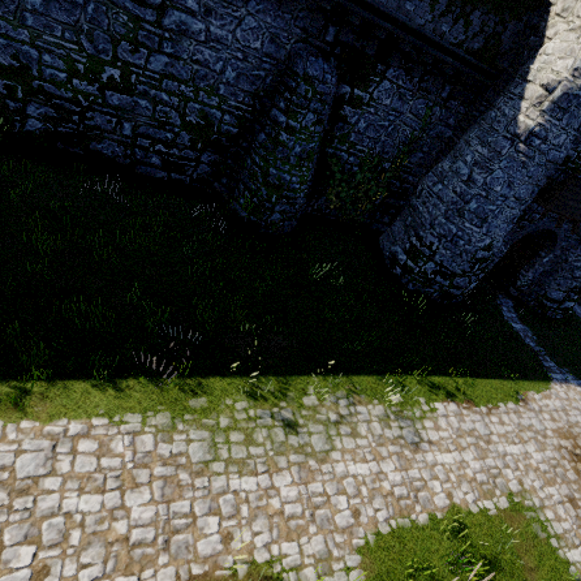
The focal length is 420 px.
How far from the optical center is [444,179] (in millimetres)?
15077

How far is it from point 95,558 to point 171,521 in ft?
3.88

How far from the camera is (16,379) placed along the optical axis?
28.0 ft

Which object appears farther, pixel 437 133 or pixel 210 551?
pixel 437 133

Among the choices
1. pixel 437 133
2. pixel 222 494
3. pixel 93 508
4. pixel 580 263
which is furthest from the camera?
pixel 580 263

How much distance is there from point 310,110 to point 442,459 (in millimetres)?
11025

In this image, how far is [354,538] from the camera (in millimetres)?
8537

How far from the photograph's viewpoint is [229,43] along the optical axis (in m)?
12.3

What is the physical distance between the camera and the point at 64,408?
8.42 meters

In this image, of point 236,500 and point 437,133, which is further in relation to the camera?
point 437,133

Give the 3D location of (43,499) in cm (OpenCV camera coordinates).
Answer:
(-390, 334, 726)

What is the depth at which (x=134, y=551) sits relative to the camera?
23.6ft

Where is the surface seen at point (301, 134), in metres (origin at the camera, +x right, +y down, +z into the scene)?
(0.43, -5.11, 13.47)

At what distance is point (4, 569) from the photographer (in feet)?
21.4

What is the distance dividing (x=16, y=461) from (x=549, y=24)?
18086 millimetres

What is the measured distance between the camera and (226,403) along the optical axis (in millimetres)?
9688

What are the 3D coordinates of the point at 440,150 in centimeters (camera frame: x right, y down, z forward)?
(629, -581, 1650)

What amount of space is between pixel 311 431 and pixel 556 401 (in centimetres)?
1051

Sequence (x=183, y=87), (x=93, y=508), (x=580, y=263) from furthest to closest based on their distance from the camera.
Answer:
(x=580, y=263), (x=183, y=87), (x=93, y=508)

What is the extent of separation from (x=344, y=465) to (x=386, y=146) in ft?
38.8

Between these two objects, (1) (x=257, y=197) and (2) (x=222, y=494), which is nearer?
(2) (x=222, y=494)

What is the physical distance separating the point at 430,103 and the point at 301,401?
11.8 meters

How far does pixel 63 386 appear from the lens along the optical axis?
8746mm
